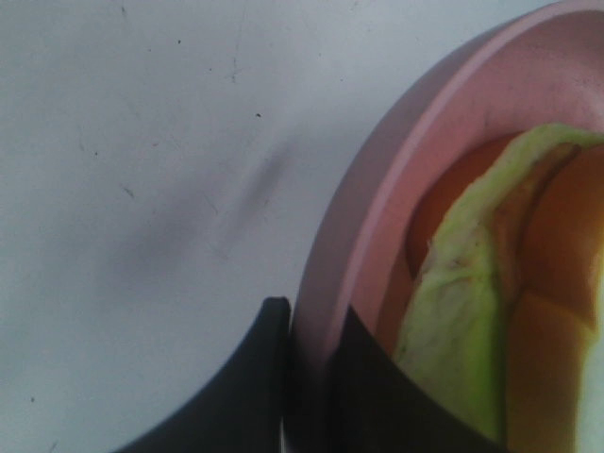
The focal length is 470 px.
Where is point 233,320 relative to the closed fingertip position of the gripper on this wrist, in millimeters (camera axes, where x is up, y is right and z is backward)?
(-31, -38, -142)

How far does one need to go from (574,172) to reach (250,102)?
0.176m

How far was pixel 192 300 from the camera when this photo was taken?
248mm

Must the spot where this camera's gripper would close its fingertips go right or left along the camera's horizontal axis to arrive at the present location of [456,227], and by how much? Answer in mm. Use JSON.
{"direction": "right", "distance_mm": 40}

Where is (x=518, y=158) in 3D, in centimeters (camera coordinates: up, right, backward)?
(1.4, 5.9, -13.0)

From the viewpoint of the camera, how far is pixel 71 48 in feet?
0.686

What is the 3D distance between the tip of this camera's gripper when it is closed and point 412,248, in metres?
0.039

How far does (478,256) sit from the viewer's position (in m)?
0.125

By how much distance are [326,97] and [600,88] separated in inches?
6.21

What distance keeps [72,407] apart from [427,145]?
19.6 cm

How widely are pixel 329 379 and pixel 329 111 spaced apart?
0.739 feet

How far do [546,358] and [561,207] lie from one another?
0.124 ft

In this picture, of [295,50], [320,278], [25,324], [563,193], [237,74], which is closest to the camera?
[320,278]

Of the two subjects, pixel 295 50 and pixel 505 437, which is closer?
pixel 505 437

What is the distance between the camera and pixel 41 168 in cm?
20.5

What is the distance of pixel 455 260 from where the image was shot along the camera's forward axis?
12.4 centimetres

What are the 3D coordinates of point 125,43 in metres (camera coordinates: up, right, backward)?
(0.077, -0.082, -0.222)

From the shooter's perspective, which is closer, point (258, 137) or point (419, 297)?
point (419, 297)

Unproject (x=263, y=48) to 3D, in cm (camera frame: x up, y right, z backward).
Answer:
(8.9, -2.1, -26.4)

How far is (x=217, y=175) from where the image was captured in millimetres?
252

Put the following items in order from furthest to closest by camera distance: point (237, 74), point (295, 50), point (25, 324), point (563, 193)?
point (295, 50), point (237, 74), point (25, 324), point (563, 193)

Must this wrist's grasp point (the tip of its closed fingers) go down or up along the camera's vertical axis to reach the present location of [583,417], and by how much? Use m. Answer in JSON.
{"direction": "down", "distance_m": 0.019}

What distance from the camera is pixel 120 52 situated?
221mm

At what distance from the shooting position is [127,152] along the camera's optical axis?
0.225m

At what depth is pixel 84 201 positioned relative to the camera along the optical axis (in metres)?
0.215

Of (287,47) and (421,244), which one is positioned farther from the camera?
(287,47)
